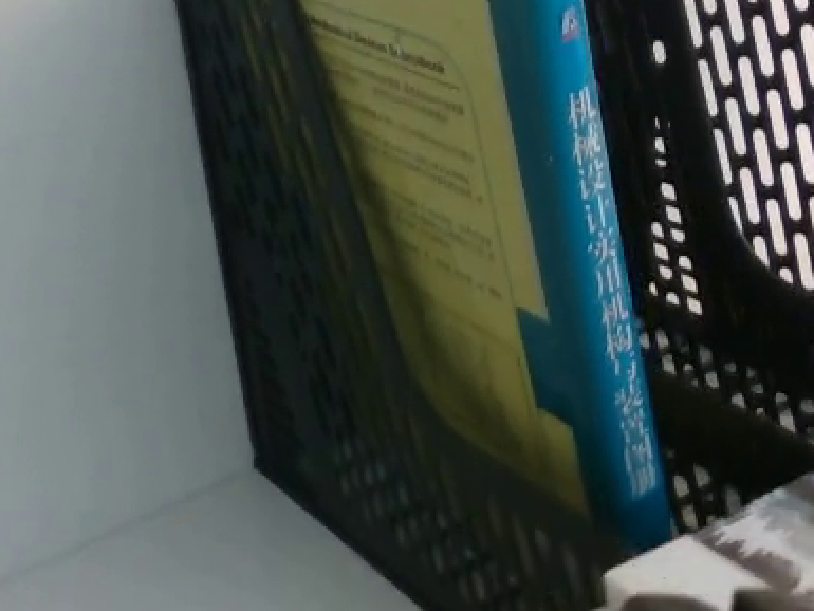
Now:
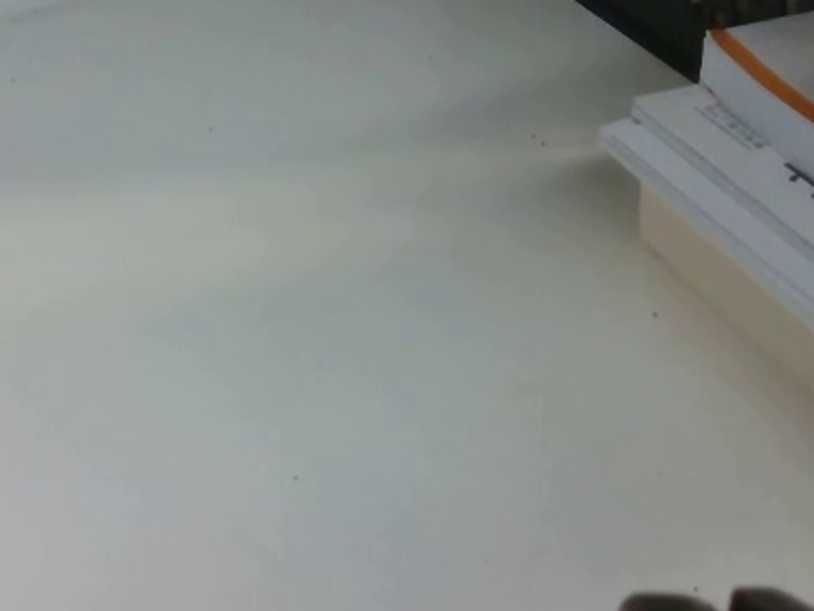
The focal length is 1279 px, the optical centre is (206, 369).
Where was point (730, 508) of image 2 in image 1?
out of view
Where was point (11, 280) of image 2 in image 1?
out of view
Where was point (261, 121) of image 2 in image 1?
out of view
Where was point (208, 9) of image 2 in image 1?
out of view
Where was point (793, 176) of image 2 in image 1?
out of view
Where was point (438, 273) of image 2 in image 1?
out of view
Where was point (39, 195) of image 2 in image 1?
out of view
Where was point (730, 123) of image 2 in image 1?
out of view
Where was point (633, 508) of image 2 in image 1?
out of view
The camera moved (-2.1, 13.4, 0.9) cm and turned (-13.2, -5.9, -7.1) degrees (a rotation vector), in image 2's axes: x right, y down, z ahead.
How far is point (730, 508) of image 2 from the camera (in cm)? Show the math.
Same point in image 1: out of view, so can't triangulate
Depth: about 32.2 cm
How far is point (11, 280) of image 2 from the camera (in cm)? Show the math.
Same point in image 1: out of view, so can't triangulate
Depth: about 41.7 cm
